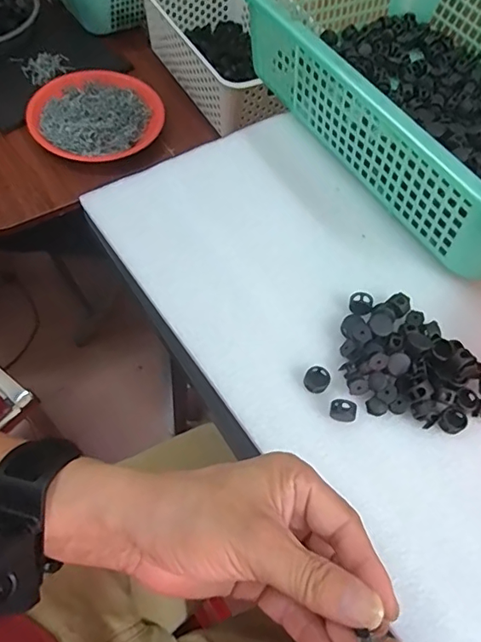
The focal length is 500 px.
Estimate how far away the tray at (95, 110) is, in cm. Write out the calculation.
Endpoints: (25, 115), (166, 116)
True span ≈ 21.5 cm
Span in the image = √((166 - 25)² + (116 - 115)²) = 141 px
Depth = focal length · true span / span in the image = 500 · 21.5 / 141 = 76.2 cm
